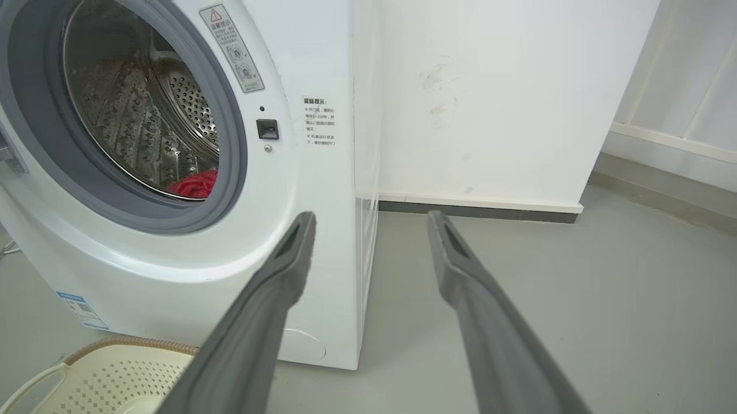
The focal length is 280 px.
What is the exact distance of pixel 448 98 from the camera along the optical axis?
82.8cm

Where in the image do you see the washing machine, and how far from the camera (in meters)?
(173, 258), 0.453 meters

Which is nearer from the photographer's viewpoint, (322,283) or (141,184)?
(322,283)

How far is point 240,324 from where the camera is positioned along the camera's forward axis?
0.223 ft

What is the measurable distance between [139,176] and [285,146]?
35.7 centimetres

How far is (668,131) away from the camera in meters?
1.10

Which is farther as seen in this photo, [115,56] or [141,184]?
[115,56]

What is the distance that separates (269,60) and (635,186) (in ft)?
4.64

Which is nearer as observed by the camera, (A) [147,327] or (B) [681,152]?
(A) [147,327]

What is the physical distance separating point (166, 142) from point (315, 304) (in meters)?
0.57

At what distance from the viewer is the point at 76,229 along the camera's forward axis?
0.45 meters

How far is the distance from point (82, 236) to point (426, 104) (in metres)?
0.83

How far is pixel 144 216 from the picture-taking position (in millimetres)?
420

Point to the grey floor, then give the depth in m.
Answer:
[576,299], 0.692 m

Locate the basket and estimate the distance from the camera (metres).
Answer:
[136,342], 0.439 metres

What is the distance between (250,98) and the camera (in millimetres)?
302

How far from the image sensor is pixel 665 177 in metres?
1.13

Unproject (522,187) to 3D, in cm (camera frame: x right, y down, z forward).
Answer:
(50.9, -5.5, 92.6)

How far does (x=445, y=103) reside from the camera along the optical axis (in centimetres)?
83.5

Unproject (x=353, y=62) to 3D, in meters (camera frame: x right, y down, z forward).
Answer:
(-0.012, -0.130, 0.259)
